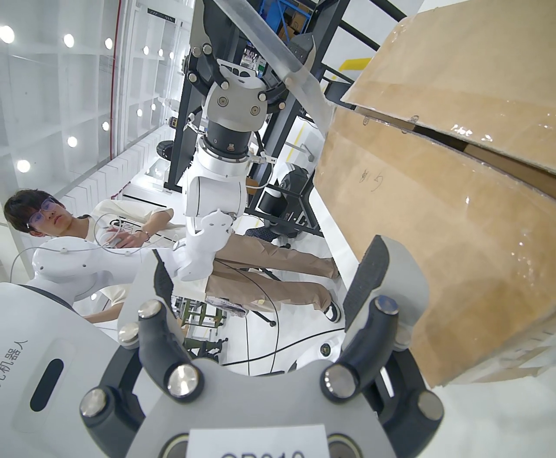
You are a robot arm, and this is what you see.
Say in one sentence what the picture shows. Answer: A camera looks past a gripper at a white robot arm, a cardboard box and a person in a bright indoor workspace.
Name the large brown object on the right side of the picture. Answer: A cardboard box
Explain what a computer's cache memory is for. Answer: It keeps frequently used data close to the processor so it can be reached faster.
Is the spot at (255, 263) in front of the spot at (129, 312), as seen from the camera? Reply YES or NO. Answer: NO.
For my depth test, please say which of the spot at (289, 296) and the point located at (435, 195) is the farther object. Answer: The spot at (289, 296), it's more distant.
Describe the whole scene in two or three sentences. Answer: A large, bright indoor space is seen from a tilted view, with a white robot arm and its dark gripper reaching in near a brown cardboard box. A person with dark hair and glasses, wearing a light top and brown trousers, is beside the robot. Dark metal frames, cables and other equipment fill the background.
